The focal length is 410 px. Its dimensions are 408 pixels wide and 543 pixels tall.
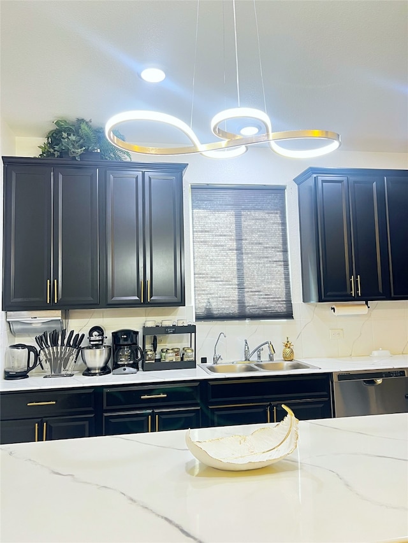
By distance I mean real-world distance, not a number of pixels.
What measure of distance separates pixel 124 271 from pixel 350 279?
6.17 feet

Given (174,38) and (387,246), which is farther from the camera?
(387,246)

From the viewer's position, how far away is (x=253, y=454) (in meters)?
1.21

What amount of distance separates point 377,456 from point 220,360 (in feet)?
7.62

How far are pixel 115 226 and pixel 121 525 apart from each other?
2488mm

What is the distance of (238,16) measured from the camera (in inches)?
84.0

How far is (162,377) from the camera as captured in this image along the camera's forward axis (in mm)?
2906

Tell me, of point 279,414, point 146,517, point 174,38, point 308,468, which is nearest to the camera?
point 146,517

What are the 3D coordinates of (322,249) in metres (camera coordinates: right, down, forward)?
(1.00, -0.18, 3.46)

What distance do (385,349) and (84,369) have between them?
2742mm

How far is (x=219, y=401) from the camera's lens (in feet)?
9.53

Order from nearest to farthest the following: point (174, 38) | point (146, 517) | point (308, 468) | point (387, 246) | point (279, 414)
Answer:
point (146, 517)
point (308, 468)
point (174, 38)
point (279, 414)
point (387, 246)

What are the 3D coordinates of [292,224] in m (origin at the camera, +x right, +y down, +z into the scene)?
(0.84, -0.44, 3.85)

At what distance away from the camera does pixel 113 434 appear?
277 cm

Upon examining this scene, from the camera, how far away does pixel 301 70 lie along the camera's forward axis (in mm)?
2631

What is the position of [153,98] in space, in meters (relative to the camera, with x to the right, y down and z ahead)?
(-0.35, -1.22, 2.88)

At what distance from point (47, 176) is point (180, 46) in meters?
1.41

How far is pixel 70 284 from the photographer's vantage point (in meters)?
3.06

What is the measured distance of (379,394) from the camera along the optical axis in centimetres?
312

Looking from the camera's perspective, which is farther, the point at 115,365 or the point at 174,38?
the point at 115,365

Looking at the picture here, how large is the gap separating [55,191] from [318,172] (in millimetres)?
2163

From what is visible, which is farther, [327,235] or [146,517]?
[327,235]

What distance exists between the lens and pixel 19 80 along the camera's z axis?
2.62 m
